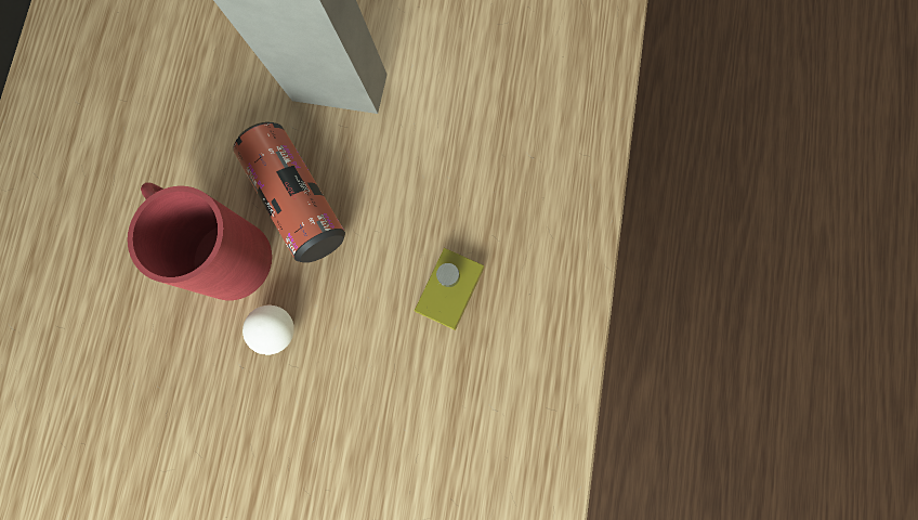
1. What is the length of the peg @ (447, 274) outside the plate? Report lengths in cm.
1.1
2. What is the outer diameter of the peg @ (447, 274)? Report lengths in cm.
2.1
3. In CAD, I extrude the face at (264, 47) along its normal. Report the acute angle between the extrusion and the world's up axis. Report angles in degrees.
90
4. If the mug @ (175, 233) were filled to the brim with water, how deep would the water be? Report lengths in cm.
10.2
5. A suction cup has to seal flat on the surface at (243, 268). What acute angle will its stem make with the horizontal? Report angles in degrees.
1
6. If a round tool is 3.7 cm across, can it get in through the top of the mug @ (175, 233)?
Yes
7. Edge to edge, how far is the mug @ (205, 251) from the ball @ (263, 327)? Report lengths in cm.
2.4
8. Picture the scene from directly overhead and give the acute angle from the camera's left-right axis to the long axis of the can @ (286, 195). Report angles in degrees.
58
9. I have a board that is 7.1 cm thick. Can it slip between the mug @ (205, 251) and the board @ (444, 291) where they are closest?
Yes
